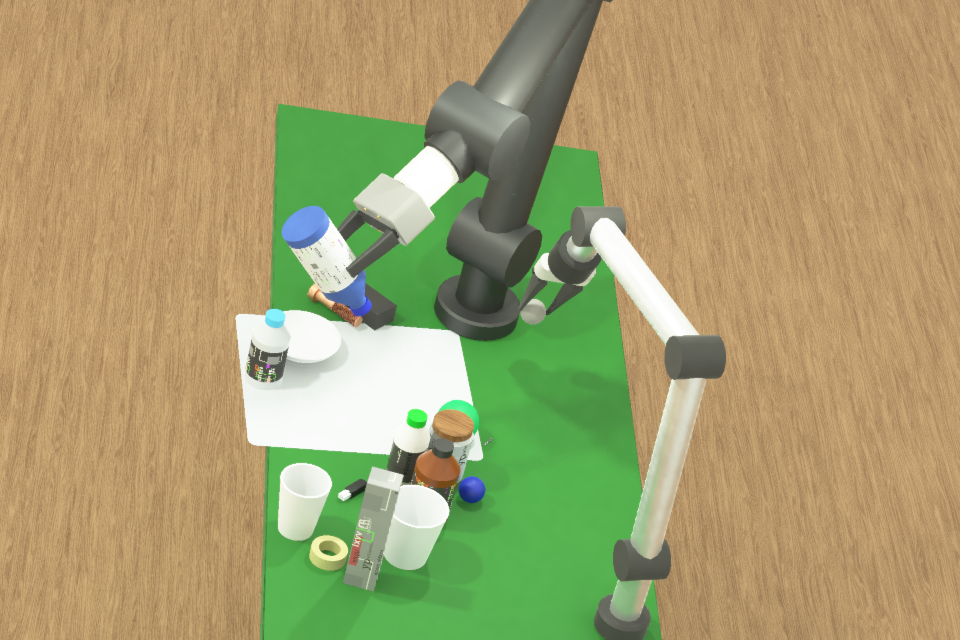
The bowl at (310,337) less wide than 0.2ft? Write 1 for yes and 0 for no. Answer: 0
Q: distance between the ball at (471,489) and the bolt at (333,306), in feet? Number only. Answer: 1.5
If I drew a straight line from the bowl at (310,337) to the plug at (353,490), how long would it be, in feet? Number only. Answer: 1.2
